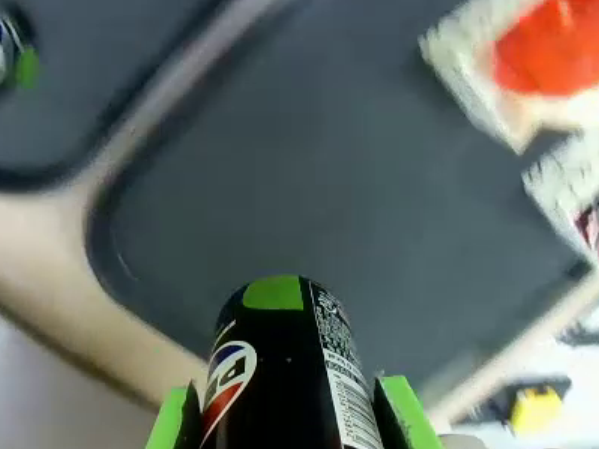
Can you tell if the can at [282, 391] is more than 8.3 cm away from the camera?
(1) Yes
(2) No
-> (1)
Can you tell if the spot at pixel [520, 27] is more than 50 cm away from the camera?
(1) No
(2) Yes
-> (1)
Can you tell if the spot at pixel [260, 274] is more than 69 cm away from the camera?
(1) No
(2) Yes
-> (1)
Can you tell if the spot at pixel [572, 302] is more than 20 cm away from the camera?
(1) Yes
(2) No
-> (1)
Can you tell if the spot at pixel [358, 192] is more than 60 cm away from the camera?
(1) No
(2) Yes
-> (1)
Can you tell if the spot at pixel [246, 128] is more than 10 cm away from the camera?
(1) Yes
(2) No
-> (1)
The spot at pixel [419, 62] is how far from the camera?
(1) 26.8 cm
(2) 13.3 cm
-> (1)
Please give distance of the can at [282, 391] from the spot at pixel [260, 274].
(1) 56.3 cm
(2) 97.2 cm
(3) 32.6 cm
(4) 18.9 cm
-> (4)
